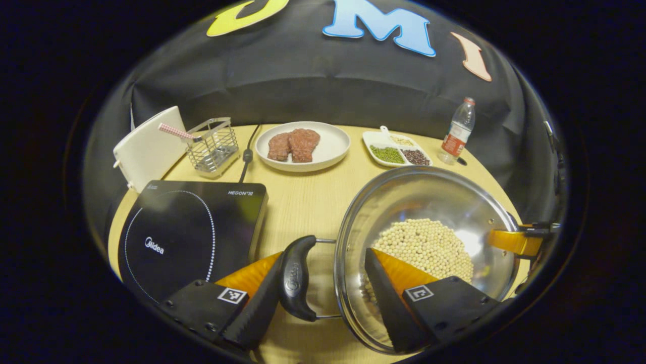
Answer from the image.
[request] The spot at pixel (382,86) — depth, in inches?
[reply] 14.1
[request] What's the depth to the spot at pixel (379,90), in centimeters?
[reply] 36.7
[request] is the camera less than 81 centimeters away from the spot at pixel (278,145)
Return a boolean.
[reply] true
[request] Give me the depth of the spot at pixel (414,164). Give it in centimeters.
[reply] 29.8
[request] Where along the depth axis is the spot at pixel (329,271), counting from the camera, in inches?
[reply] 6.6
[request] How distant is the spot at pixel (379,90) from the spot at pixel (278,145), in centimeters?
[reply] 33.2
